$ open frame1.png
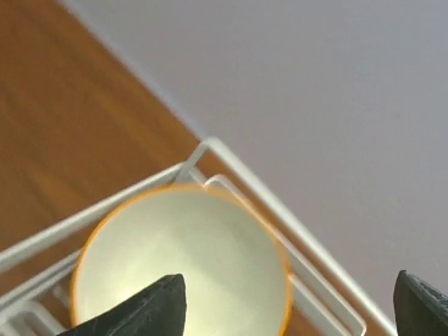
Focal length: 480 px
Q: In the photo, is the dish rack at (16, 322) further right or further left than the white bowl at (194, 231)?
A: left
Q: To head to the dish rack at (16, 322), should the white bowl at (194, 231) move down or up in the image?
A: down
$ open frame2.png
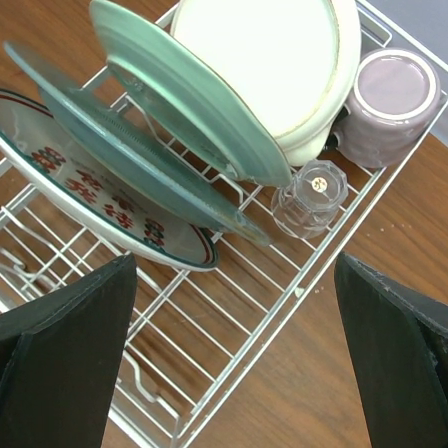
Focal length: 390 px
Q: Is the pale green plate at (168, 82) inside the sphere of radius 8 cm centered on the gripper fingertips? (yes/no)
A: no
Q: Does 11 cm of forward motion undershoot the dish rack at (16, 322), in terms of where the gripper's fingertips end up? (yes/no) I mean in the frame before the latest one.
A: no
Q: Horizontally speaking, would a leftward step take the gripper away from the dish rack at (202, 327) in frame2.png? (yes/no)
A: no
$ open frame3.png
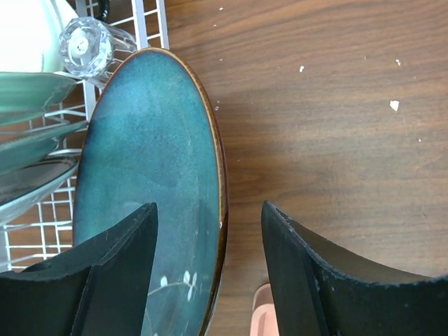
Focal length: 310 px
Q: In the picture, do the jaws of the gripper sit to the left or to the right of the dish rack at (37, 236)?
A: right
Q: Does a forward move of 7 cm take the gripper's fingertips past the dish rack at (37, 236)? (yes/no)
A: no
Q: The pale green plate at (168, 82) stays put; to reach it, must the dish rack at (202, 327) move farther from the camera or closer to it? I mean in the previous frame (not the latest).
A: closer
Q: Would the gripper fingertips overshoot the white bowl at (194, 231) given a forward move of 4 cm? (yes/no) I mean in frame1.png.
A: no
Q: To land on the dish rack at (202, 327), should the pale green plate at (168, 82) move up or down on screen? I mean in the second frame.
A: down
